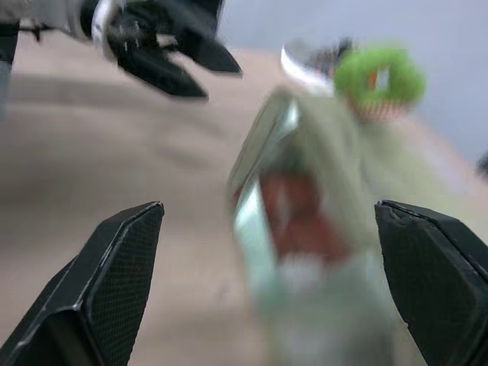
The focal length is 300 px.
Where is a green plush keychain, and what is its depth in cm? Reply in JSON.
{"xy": [380, 81], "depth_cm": 24.4}
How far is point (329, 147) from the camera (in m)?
0.22
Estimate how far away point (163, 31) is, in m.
0.26
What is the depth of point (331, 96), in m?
0.26
